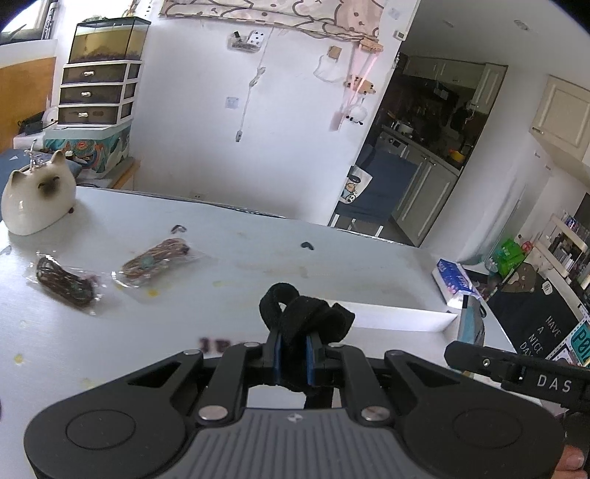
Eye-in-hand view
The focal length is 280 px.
- distance from pixel x=114, y=230 to the black fabric strap seen at x=302, y=321: 45.1 cm
- viewer distance to the black fabric strap seen at x=302, y=321: 12.9 cm
- depth gap pixel x=86, y=356 vs pixel x=256, y=443: 19.6 cm
- pixel x=86, y=356 to pixel x=204, y=148 straight line: 119.8 cm
- depth at pixel x=377, y=286: 53.8 cm
- pixel x=204, y=148 distance from viewpoint: 120.3 cm
